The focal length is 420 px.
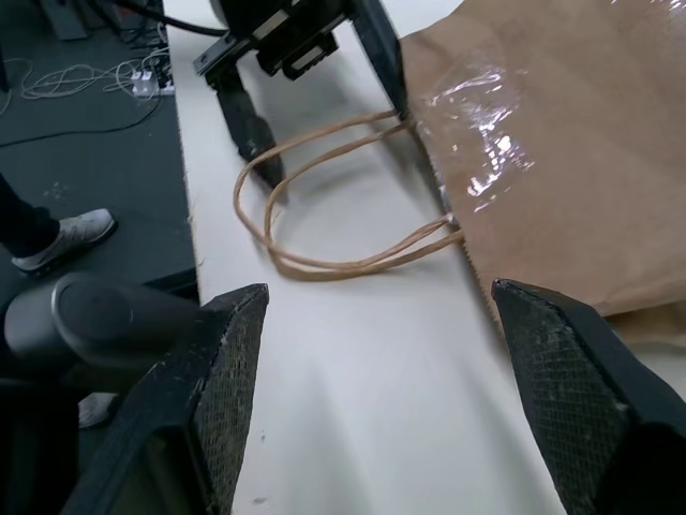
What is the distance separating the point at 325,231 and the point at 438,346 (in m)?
0.077

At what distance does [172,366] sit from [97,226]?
3.703ft

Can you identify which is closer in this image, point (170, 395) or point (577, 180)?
point (170, 395)

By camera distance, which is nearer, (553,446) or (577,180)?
(553,446)

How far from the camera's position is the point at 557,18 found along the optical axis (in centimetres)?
19.7

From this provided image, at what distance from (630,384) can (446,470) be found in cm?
9.8

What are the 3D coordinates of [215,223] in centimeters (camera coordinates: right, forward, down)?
(-6.2, 21.3, -1.7)

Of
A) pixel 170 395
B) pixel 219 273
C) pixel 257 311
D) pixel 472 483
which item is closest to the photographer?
pixel 170 395

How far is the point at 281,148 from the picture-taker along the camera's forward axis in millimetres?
213

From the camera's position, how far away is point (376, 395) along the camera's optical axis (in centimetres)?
16.0

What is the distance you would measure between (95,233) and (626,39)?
3.675 feet

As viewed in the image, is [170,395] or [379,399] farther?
[379,399]

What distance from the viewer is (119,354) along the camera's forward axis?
32.0cm

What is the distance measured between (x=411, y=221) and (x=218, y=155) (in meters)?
0.116

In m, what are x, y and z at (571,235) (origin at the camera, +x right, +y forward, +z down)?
(0.087, 0.159, -0.009)

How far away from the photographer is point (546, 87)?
0.190 metres

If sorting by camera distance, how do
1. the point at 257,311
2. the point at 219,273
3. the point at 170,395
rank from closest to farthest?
the point at 170,395
the point at 257,311
the point at 219,273

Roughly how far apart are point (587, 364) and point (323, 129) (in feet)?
0.655

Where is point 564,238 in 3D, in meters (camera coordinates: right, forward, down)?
(0.085, 0.160, -0.007)

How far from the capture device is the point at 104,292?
0.330m

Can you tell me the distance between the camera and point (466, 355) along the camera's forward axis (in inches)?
6.54

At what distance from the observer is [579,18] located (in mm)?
192

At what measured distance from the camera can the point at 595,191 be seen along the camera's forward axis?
0.164 metres
